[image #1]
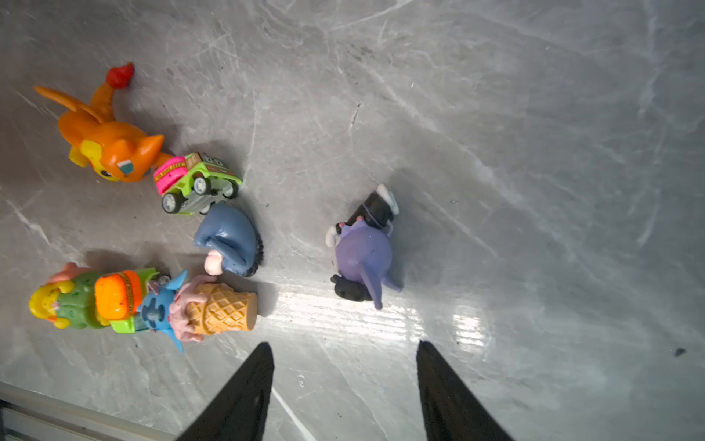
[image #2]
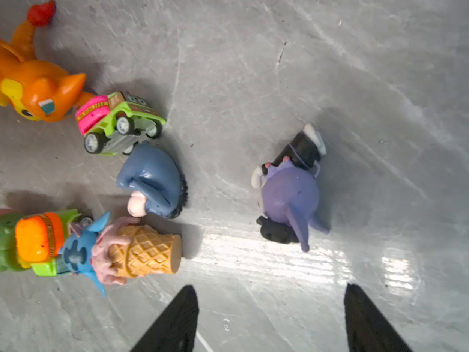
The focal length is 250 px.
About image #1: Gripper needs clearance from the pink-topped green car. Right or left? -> right
